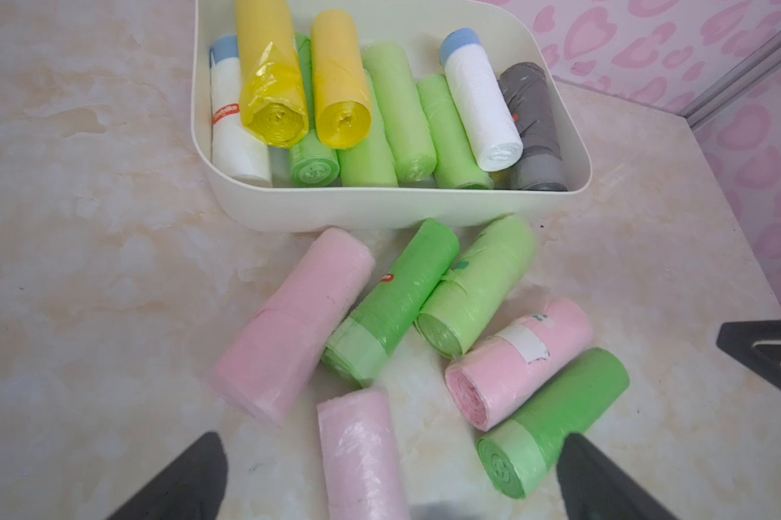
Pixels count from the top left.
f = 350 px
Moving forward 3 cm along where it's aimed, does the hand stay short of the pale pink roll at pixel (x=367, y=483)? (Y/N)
Y.
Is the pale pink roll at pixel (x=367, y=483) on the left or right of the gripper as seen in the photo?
It's left for the pale pink roll at pixel (x=367, y=483).
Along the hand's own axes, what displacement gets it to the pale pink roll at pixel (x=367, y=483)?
The fingertips will meet the pale pink roll at pixel (x=367, y=483) after a gripper-frame move of 1.4 cm left, 12.3 cm down and 6.7 cm forward.
